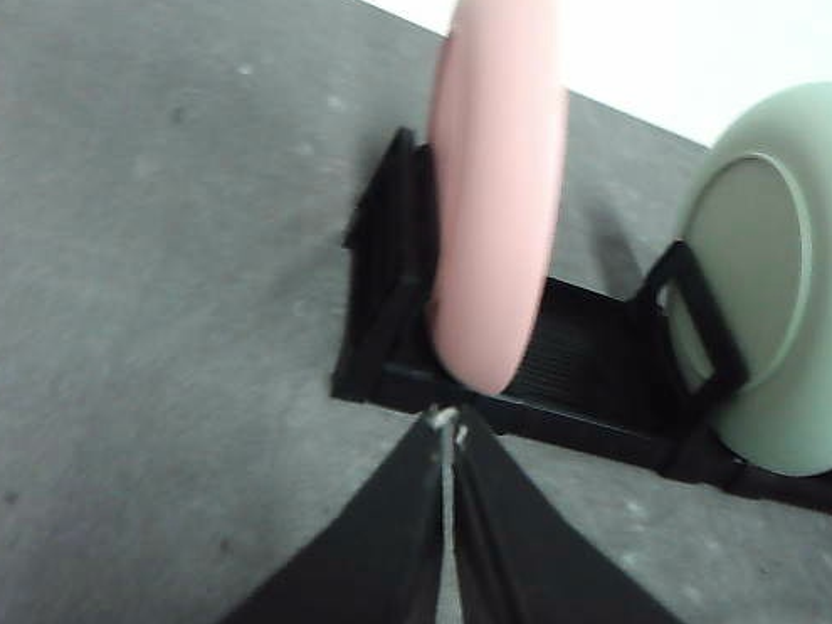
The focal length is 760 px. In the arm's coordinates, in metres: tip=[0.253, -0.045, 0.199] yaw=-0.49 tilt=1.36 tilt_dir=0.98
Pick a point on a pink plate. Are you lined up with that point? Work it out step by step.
Pink plate: pixel (494, 167)
Where the gripper would land if lowered straight down: below the picture
Gap right in the picture ~ 0.027 m
Gap up in the picture ~ 0.148 m
Picture right, in the arm's axes = (cos(yaw), sin(yaw)) = (cos(-0.49), sin(-0.49)) = (0.882, -0.471)
Picture up, in the arm's axes = (-sin(yaw), cos(yaw)) = (0.471, 0.882)
Move = gap right * picture right + gap up * picture up = 0.027 * (0.882, -0.471) + 0.148 * (0.471, 0.882) = (0.094, 0.118) m
New position = tip + move = (0.253, -0.045) + (0.094, 0.118) = (0.347, 0.073) m
Length of the move = sqrt(0.094**2 + 0.118**2) = 0.151 m
Lined up (within 0.02 m)? 0.151 >= 0.02, so no
